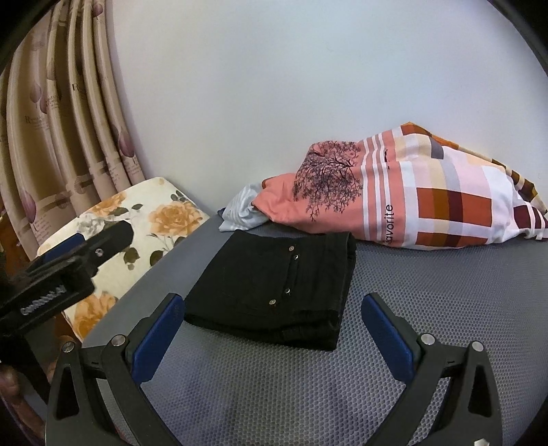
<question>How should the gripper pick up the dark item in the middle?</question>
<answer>Pinch an edge and lift gently, keeping the folds together</answer>
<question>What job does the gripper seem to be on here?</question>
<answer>Folding laundry</answer>
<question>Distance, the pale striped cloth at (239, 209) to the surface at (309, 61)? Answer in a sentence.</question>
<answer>I get 424 mm.</answer>
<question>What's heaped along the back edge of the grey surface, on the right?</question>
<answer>A pile of patterned and striped fabric</answer>
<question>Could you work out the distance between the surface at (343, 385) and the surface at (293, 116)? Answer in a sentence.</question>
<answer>I get 558 mm.</answer>
